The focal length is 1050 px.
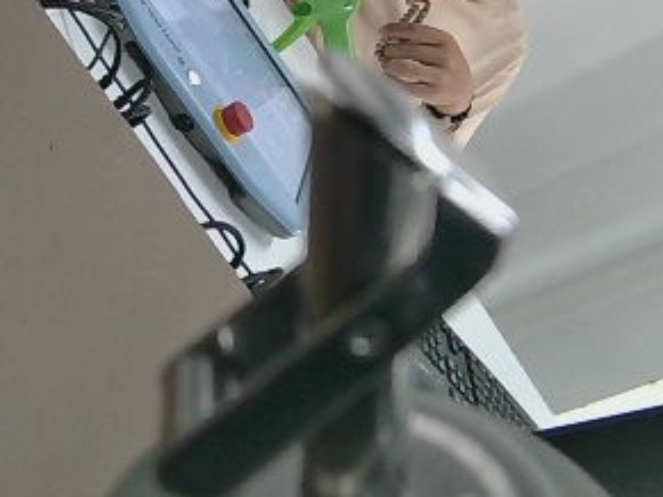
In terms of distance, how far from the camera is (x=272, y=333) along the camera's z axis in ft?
0.59

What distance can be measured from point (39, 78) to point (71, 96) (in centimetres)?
2.5

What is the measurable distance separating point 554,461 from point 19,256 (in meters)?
0.31

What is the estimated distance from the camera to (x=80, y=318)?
1.580 ft

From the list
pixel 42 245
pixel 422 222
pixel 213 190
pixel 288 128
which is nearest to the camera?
pixel 422 222

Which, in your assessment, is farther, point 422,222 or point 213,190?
point 213,190

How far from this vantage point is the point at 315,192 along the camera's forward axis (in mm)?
160

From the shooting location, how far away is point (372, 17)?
1.38 meters

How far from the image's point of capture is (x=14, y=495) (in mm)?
403

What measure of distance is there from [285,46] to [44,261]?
0.69 m

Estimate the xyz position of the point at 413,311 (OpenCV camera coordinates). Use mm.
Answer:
(12, 9, 159)

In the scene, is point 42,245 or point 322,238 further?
point 42,245

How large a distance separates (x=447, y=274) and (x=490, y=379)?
1144 mm

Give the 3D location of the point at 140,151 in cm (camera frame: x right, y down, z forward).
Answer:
(-10.9, -5.5, 59.1)

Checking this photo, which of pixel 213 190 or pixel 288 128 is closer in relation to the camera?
pixel 213 190

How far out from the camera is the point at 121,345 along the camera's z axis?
0.50 m

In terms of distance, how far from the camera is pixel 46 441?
0.43m

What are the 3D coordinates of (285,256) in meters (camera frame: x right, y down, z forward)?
(-0.042, 0.007, 0.958)

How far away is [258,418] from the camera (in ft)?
0.54

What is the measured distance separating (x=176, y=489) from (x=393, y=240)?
54mm

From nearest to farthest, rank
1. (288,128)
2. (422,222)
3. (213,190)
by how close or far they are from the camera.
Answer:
(422,222), (213,190), (288,128)

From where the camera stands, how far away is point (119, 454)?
469 mm

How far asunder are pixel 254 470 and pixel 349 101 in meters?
0.06
